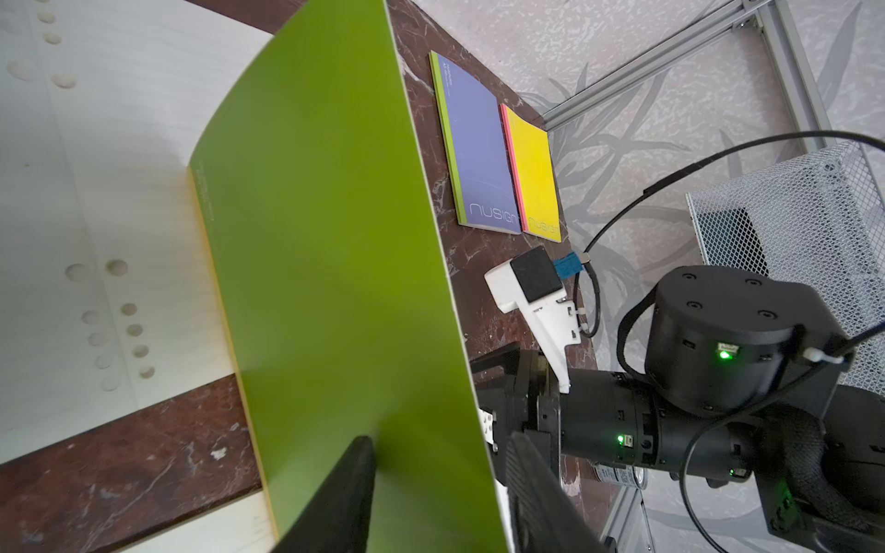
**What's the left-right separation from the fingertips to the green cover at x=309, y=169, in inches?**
Left 1.7in.

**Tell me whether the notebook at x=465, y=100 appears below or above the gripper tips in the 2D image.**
Above.

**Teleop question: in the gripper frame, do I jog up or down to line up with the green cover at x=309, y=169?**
Up.

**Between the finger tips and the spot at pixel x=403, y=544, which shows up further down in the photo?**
The spot at pixel x=403, y=544.

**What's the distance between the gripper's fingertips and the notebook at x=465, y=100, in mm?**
About 422mm.

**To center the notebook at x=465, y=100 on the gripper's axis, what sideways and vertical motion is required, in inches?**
Right 1.3in and up 3.8in.

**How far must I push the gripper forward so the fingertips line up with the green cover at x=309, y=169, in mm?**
About 44mm.

